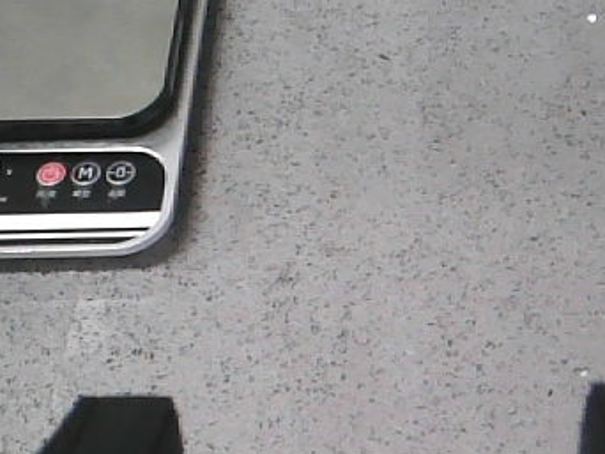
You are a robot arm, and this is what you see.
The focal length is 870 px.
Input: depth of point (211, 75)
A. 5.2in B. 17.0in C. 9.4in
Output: B
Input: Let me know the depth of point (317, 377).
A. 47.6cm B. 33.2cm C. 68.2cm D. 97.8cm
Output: B
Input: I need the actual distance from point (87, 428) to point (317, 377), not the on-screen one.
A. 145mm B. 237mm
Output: B
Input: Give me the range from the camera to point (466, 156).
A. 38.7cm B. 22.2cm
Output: A
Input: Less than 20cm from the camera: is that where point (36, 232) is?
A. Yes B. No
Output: B
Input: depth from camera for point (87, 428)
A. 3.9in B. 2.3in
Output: A
